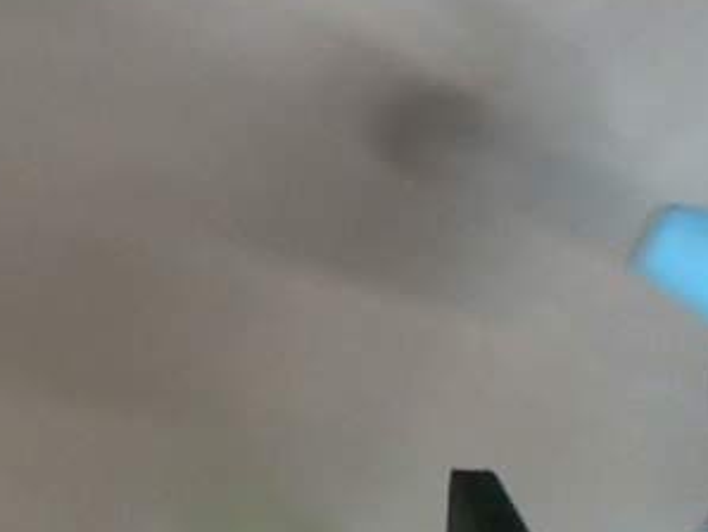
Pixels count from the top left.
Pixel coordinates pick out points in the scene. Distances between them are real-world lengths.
Q: what is distance between the point at (x=298, y=108) and the point at (x=647, y=530)
A rough figure will do.
A: Somewhere around 103cm.
Q: quick q: the point at (x=329, y=248) farther from cam than the point at (x=523, y=438)? Yes or no?
A: no
Q: Compute the depth of the point at (x=8, y=376) in camera coordinates. A rough figure will do.
A: It's roughly 66cm from the lens.
Q: I want the one farther from the camera, the point at (x=659, y=24) or the point at (x=647, y=530).
A: The point at (x=647, y=530) is further.
